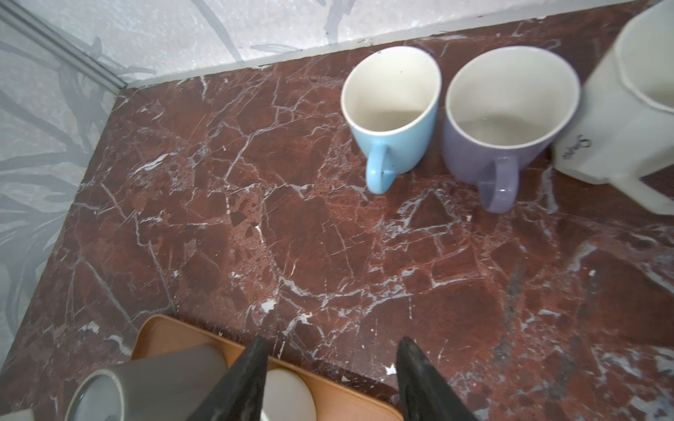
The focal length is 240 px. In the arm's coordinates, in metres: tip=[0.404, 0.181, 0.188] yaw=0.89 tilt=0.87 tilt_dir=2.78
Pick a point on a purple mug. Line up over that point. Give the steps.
Purple mug: pixel (470, 160)
Where the gripper would land: (384, 319)
Error right in the image ~ 0.094 m
Error up in the image ~ 0.125 m
Image right, in the arm's axes = (cos(yaw), sin(yaw)) = (cos(0.89), sin(0.89)) = (0.629, 0.777)
Image up, in the arm's axes = (-sin(yaw), cos(yaw)) = (-0.777, 0.629)
Move = error right * image right + error up * image up = 0.094 * (0.629, 0.777) + 0.125 * (-0.777, 0.629) = (-0.038, 0.152) m
Goal = tip + move = (0.404, 0.181) + (-0.038, 0.152) = (0.366, 0.333) m
Length of the move = sqrt((-0.038)**2 + 0.152**2) = 0.157 m
Already lined up (within 0.02 m)? 0.157 >= 0.02, so no
